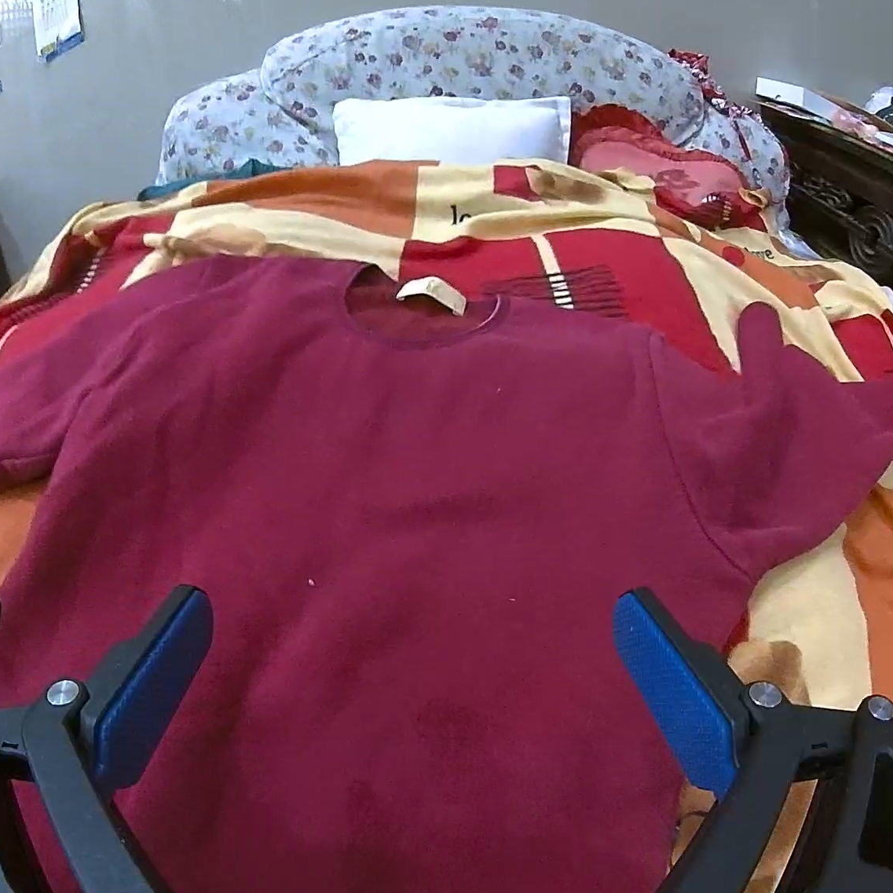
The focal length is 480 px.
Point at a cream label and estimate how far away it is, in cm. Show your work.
Position in the image: (433, 290)
Edge pixels: (403, 285), (467, 301)
Apparent size = √((467 − 403)² + (301 − 285)²) = 66 px
Physical size ≈ 4.6 cm
Distance from the camera = focal length × physical size ÷ apparent size = 480 × 4.6 ÷ 66 = 33.5 cm
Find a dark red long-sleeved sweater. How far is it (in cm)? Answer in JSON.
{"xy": [392, 505], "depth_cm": 21.3}
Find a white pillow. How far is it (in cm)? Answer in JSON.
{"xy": [450, 126], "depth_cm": 65.0}
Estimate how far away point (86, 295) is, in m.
0.343
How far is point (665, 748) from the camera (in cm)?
13.0
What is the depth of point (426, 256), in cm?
41.1
